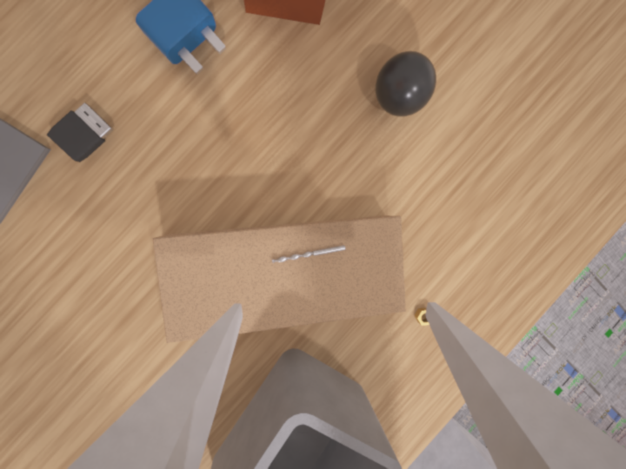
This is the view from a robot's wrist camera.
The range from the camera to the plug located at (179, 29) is 18.7 cm.
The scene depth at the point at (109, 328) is 21.5 cm.
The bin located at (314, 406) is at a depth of 17.1 cm.
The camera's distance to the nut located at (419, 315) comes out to 24.1 cm.
